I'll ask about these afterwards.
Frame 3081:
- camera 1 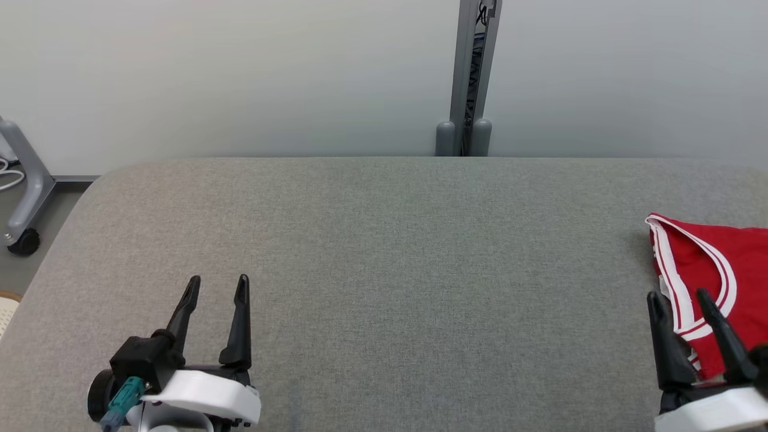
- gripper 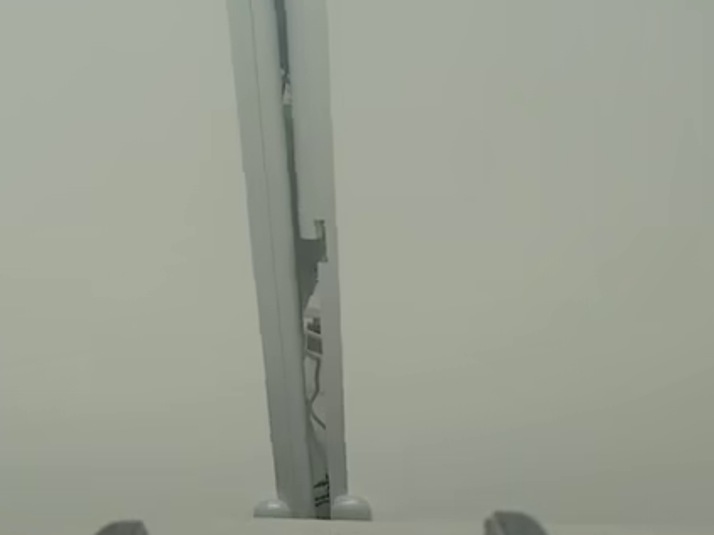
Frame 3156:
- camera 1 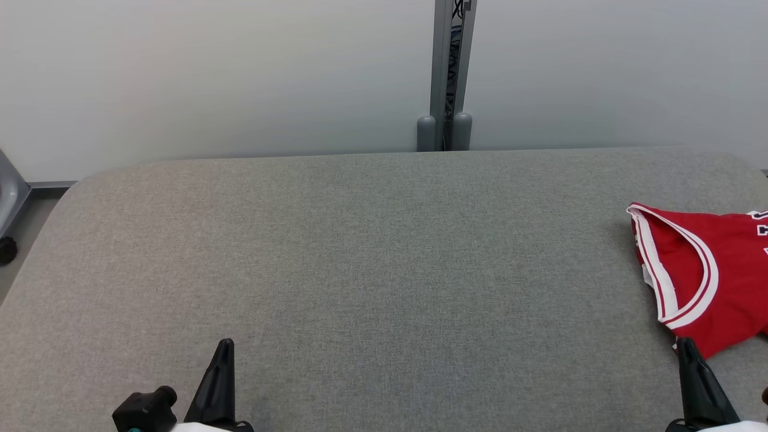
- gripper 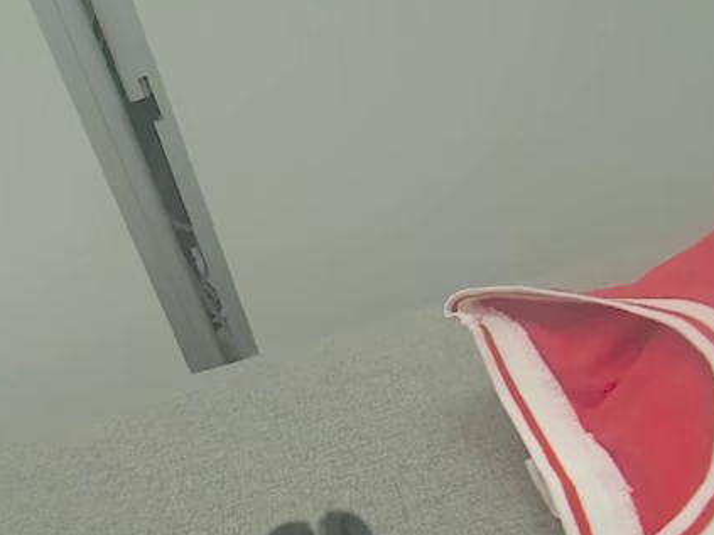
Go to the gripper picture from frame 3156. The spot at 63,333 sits 30.5 in from the camera.
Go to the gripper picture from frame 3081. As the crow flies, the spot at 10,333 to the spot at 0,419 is 3.5 in.
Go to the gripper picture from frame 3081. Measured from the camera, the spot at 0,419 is 31.0 in away.
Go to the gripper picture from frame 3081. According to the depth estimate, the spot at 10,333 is 30.4 in from the camera.
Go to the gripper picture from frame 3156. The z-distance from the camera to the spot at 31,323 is 30.4 in.
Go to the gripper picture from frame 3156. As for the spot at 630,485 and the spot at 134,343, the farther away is the spot at 134,343.
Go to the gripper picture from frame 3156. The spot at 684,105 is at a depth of 29.2 in.
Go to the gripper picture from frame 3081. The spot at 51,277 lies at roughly 30.1 in from the camera.
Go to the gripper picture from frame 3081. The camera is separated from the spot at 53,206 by 29.8 in.
